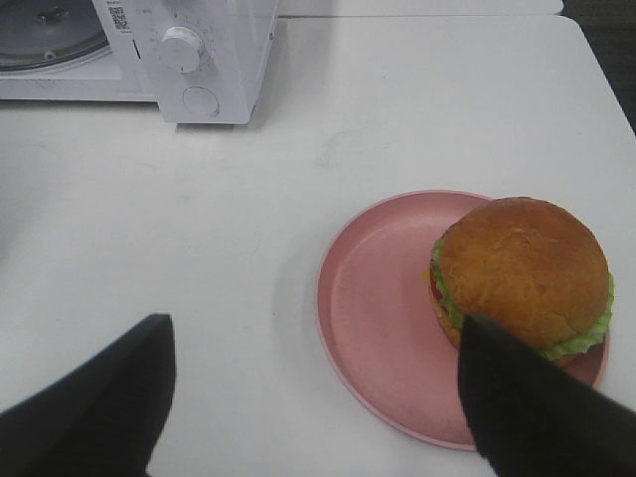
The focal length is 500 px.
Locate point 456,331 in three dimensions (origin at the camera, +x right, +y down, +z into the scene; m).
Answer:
(0.097, 0.078, 0.347)

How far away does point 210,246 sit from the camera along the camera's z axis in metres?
0.44

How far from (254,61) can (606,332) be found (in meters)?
0.41

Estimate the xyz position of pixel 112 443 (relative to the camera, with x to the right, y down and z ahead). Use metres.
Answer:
(-0.035, 0.038, 0.085)

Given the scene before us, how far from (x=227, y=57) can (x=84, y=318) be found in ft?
0.85

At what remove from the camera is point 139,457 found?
99 millimetres

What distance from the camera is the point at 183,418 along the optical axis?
0.35 m

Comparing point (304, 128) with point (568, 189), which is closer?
point (568, 189)

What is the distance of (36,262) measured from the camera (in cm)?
44.2

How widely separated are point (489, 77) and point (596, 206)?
210 mm

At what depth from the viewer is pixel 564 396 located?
83mm

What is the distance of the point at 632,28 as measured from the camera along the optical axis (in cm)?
192.1

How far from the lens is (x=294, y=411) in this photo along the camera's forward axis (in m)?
0.35

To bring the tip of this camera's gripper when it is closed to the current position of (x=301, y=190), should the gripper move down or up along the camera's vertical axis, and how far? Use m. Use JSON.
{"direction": "up", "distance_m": 0.060}

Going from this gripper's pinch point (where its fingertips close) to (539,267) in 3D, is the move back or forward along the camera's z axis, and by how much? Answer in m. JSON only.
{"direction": "forward", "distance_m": 0.171}

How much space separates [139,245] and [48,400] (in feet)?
1.28

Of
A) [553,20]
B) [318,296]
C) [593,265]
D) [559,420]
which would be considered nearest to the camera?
[559,420]

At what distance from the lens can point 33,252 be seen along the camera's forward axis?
450 mm

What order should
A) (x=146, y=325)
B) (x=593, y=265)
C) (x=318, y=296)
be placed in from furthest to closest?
(x=318, y=296) → (x=593, y=265) → (x=146, y=325)

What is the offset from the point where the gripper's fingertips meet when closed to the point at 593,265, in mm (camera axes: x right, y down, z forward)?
(159, -5, 169)

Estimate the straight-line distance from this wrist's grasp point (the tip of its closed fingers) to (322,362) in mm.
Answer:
262

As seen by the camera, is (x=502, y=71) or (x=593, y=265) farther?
(x=502, y=71)

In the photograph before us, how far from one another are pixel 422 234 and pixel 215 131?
0.841 ft

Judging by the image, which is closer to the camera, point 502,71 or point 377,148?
point 377,148

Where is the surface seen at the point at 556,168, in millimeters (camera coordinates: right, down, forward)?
(232, -50, 487)

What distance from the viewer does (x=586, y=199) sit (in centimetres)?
46.1

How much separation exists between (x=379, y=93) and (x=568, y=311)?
0.36 metres
